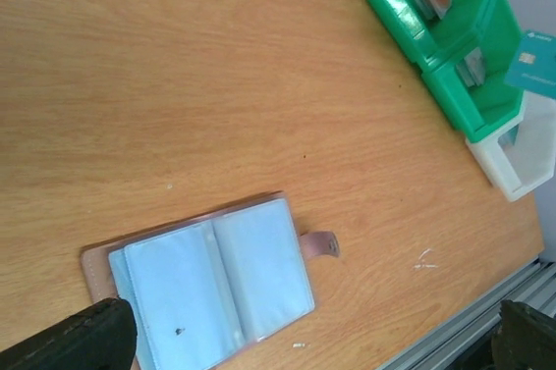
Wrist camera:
In this image, how far are the gripper's fingertips from the tan bifold card holder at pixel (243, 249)? Use a full sentence. The straight-line distance between the gripper tips and the tan bifold card holder is 19 cm.
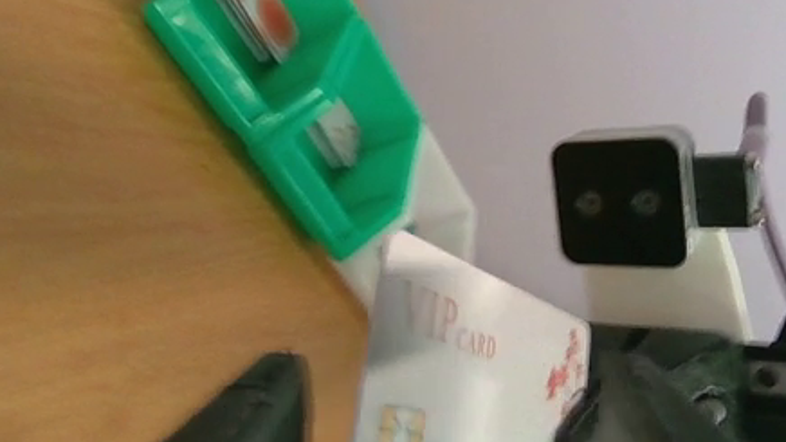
In this image, how far are the gripper's fingertips from the white card at pixel (476, 365)? Use a full sentence. The straight-line distance between the gripper tips and the white card at pixel (476, 365) is 2 cm.
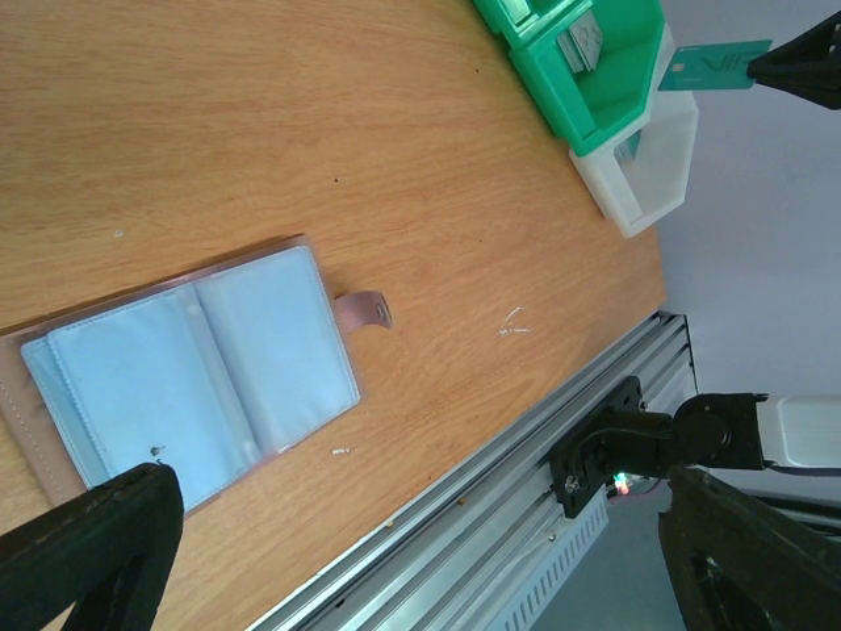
In this image, how far are the gripper's fingertips from the green compartmented plastic tray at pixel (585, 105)? Use a full sentence. The straight-line distance between the gripper tips and the green compartmented plastic tray is 44 cm.
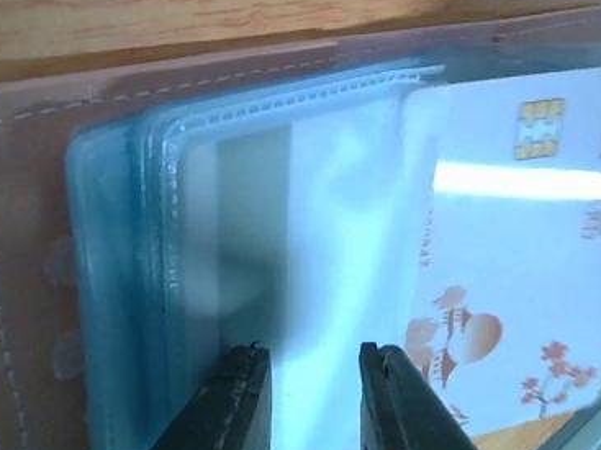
In this image, how far are the gripper's fingertips from the card at pixel (524, 277)? Use a full sentence. The straight-line distance between the gripper tips and the card at pixel (524, 277) is 5 cm.
